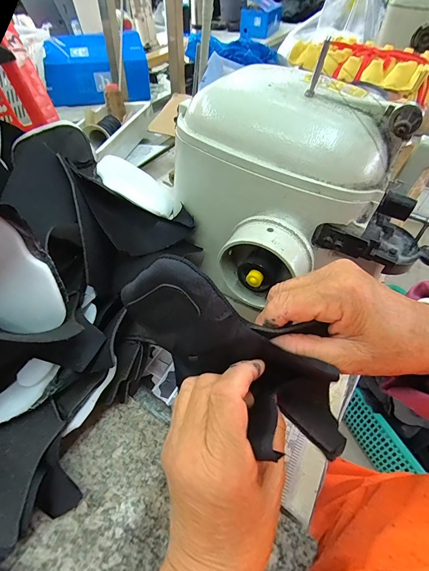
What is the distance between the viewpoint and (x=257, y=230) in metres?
0.281

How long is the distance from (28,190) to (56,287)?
0.098 metres

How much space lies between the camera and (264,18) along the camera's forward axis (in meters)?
1.420

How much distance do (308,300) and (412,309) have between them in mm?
66

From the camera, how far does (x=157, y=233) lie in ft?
1.146

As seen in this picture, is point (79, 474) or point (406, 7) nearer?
point (79, 474)

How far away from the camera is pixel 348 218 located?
300mm

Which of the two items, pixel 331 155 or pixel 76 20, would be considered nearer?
pixel 331 155

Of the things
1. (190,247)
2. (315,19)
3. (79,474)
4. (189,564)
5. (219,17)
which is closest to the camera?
(189,564)

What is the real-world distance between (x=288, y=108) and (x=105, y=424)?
1.161 ft

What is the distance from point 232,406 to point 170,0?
2.550ft

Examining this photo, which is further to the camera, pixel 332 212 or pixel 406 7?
pixel 406 7

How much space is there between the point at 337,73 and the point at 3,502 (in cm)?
82.4

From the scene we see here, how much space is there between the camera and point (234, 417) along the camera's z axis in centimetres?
16.8

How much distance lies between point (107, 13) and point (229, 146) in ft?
2.164

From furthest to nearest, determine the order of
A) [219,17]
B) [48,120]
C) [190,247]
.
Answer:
[219,17] > [48,120] > [190,247]

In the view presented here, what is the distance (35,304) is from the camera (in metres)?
0.264

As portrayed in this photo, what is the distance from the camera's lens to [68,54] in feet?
2.691

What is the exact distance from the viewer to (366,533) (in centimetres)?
22.0

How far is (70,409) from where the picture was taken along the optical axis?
11.08 inches

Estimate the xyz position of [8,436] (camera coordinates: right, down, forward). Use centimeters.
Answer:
(-17.9, 13.2, 27.9)

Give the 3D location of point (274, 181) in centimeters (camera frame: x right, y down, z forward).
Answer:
(5.5, -9.5, 29.5)

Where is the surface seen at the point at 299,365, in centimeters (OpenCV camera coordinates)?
(5.3, 5.0, 20.1)
